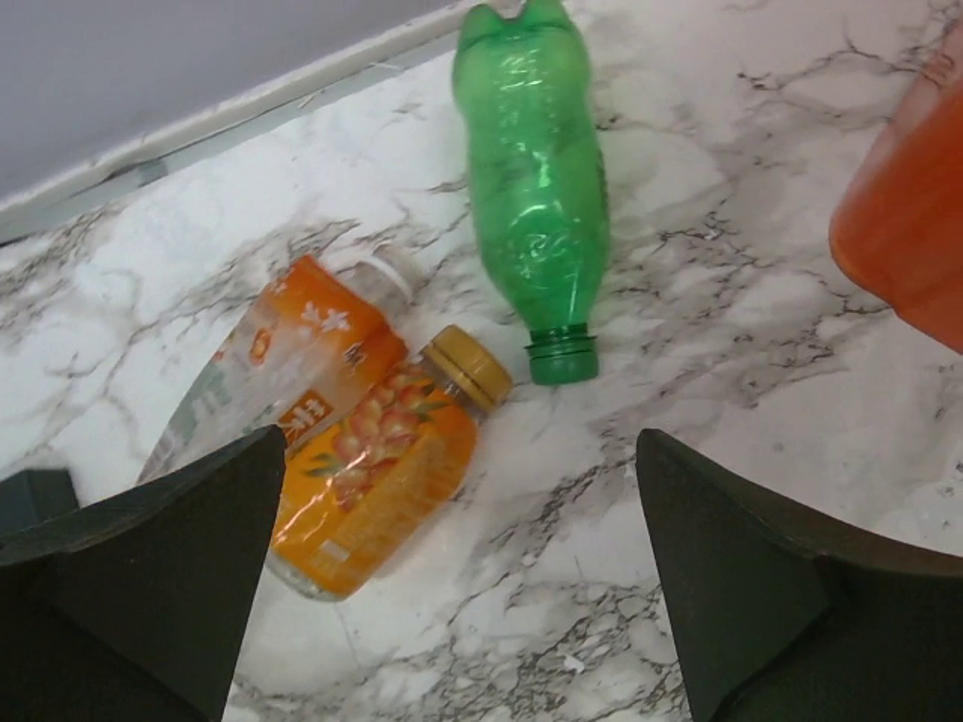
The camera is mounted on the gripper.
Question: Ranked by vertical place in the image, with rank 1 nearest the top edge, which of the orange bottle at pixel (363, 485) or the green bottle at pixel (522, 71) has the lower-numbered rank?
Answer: the green bottle

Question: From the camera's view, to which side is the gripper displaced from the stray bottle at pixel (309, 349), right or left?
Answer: right

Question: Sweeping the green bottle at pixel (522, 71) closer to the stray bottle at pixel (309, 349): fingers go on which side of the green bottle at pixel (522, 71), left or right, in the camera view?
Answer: right

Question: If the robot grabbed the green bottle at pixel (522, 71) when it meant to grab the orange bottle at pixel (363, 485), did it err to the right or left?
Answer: right

